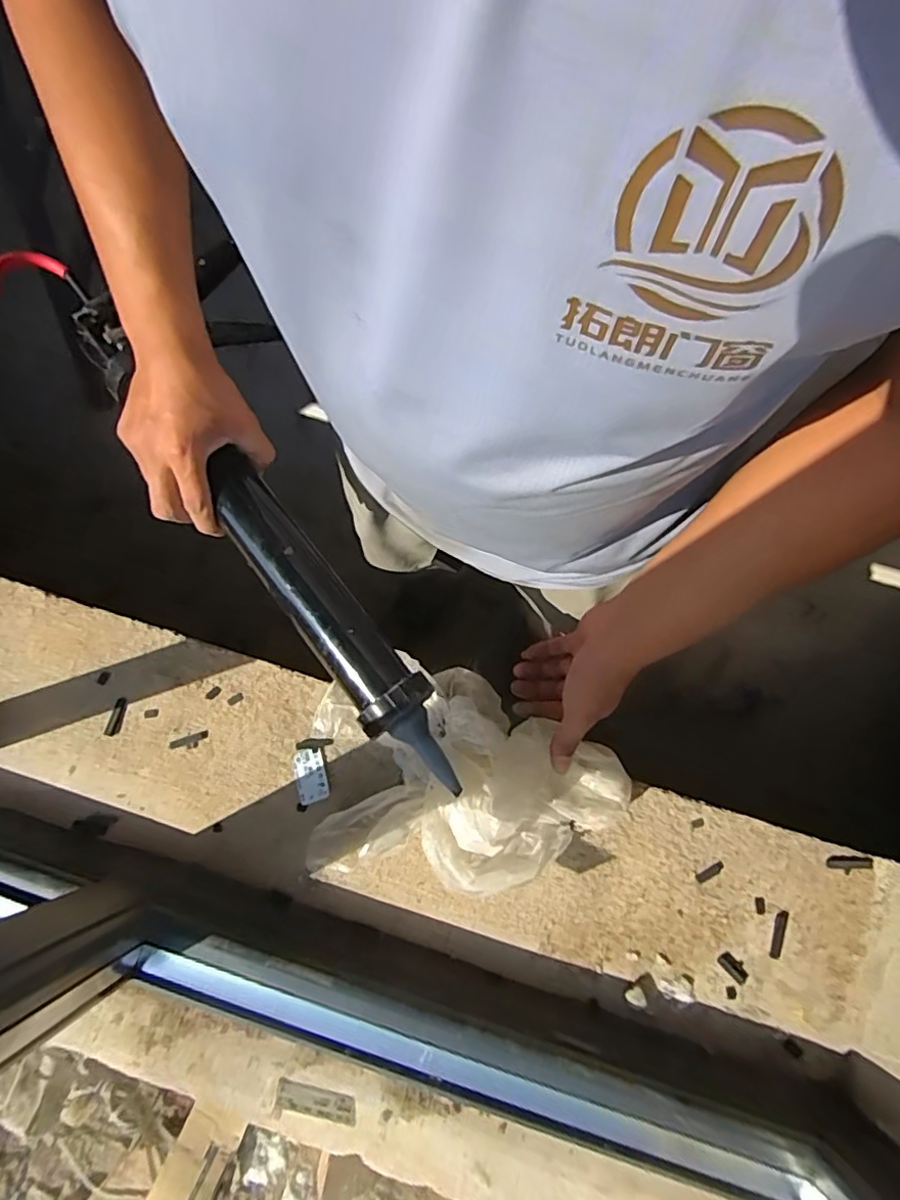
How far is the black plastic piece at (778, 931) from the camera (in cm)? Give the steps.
Opposite edges: (782, 910), (774, 959)
True size ≈ 4.7 cm
Size in the image = √((782 - 774)² + (959 - 910)²) = 50 px
Focal length ≈ 590 px
Depth = focal length × true size / size in the image = 590 × 4.7 / 50 = 55.5 cm
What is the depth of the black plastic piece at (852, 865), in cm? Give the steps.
Opposite edges: (825, 863), (873, 865)
True size ≈ 4.6 cm
Size in the image = √((873 - 825)² + (865 - 863)²) = 48 px
Depth = focal length × true size / size in the image = 590 × 4.6 / 48 = 56.5 cm
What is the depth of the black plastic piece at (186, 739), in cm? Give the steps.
Opposite edges: (168, 747), (208, 736)
True size ≈ 4.1 cm
Size in the image = √((208 - 168)² + (747 - 736)²) = 41 px
Depth = focal length × true size / size in the image = 590 × 4.1 / 41 = 59.0 cm
